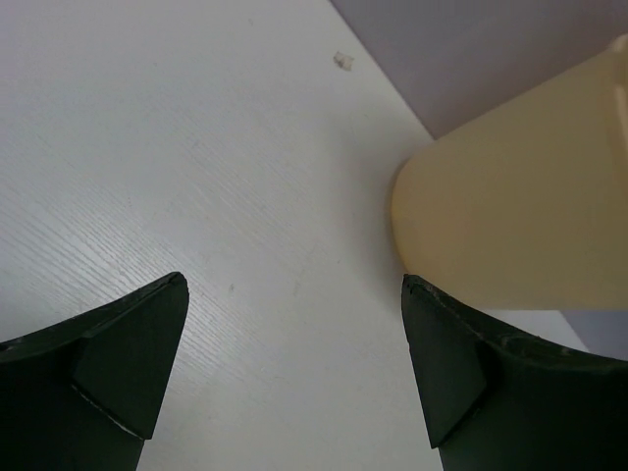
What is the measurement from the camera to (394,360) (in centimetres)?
41.2

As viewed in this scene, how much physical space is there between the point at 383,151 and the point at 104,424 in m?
0.428

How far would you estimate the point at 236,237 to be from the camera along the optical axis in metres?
0.332

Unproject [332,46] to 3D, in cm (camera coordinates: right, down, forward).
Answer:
(3.0, -22.6, 44.9)

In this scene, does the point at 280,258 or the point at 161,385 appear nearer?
the point at 161,385

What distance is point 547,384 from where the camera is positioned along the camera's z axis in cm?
5.8

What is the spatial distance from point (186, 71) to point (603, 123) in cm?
32.4

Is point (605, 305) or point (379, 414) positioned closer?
point (605, 305)

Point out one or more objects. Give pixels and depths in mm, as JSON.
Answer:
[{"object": "small white scrap", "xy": [342, 60], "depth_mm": 455}]

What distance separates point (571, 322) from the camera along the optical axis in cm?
66.6

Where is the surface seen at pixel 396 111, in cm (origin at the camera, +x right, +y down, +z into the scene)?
(11.7, -16.5, 49.7)

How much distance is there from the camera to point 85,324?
0.093 m

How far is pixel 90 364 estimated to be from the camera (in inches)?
3.31

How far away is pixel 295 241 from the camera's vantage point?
0.366 meters

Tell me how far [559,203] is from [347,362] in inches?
8.95

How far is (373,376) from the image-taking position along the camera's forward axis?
0.390 meters

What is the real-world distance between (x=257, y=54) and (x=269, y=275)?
0.725 ft
